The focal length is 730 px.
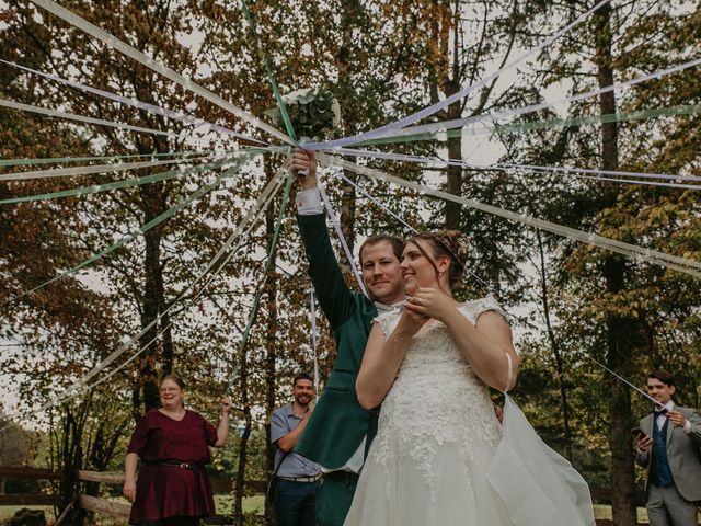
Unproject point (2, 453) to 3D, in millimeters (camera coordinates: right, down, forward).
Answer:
(-6922, 3782, 14508)

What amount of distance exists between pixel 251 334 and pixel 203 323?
711 millimetres

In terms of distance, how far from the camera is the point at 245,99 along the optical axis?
9570mm

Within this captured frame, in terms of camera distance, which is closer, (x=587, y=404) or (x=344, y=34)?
(x=344, y=34)

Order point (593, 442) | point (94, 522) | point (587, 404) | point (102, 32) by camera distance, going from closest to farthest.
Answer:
point (102, 32), point (94, 522), point (587, 404), point (593, 442)

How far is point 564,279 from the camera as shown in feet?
39.2

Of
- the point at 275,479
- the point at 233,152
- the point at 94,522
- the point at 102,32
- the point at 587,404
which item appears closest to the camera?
the point at 102,32

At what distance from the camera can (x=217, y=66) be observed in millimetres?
9680

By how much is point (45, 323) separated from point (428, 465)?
8472 mm

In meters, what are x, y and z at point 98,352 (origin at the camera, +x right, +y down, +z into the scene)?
(-3.33, 1.18, 9.62)

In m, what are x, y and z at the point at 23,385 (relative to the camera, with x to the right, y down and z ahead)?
(-4.39, 1.64, 9.79)

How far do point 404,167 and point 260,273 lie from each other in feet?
9.71

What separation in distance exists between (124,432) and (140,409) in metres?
1.51

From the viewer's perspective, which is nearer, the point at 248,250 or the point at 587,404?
the point at 248,250

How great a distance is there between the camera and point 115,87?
953 centimetres

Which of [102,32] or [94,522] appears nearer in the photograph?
[102,32]

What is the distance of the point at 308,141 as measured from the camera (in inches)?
109

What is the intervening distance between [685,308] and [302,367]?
220 inches

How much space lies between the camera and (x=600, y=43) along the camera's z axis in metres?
11.3

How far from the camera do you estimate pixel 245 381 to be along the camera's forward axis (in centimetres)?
988

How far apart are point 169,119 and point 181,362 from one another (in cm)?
325

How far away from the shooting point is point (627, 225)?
9.73 meters

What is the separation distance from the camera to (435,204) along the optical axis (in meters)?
13.1
